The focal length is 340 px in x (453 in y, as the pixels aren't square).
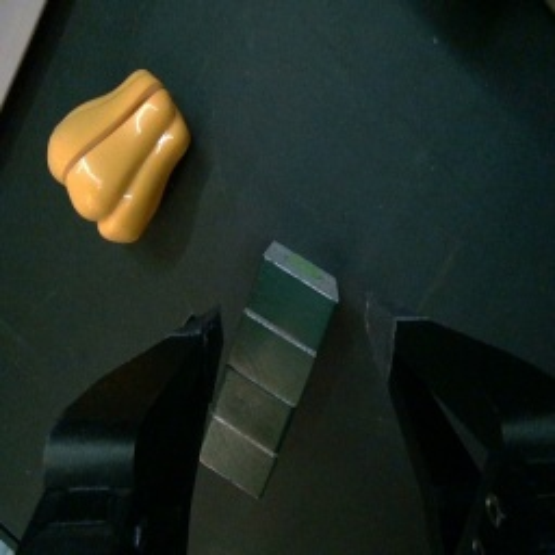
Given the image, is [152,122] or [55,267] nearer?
[152,122]

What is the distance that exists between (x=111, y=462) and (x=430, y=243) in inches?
5.70

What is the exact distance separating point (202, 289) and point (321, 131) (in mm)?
86

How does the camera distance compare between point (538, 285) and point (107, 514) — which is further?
point (538, 285)

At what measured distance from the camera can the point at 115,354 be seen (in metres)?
0.197

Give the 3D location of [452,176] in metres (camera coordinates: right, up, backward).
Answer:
(0.080, 0.035, -0.154)

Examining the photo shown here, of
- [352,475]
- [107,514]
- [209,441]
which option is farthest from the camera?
[352,475]

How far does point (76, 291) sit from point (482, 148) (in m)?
0.218

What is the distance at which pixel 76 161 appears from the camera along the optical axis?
0.141 metres

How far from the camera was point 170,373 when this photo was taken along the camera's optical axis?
0.300 feet

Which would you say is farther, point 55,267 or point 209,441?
point 55,267

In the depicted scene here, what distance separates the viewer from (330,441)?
0.181m

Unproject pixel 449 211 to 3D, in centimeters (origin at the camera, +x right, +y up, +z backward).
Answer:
(8.0, 2.3, -15.6)

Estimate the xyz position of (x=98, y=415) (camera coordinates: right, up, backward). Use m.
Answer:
(-0.040, -0.023, -0.075)

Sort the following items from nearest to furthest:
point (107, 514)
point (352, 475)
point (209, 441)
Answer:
point (107, 514) < point (209, 441) < point (352, 475)

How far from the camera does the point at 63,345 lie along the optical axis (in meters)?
0.202

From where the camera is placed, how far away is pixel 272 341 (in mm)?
137

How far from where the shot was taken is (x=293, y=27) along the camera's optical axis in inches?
6.17

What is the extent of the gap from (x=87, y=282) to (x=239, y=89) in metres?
0.118

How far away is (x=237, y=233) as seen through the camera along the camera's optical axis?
0.174 metres

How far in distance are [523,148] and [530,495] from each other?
4.90 inches

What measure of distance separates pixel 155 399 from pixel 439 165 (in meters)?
0.140

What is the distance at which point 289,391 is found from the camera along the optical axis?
0.138 meters
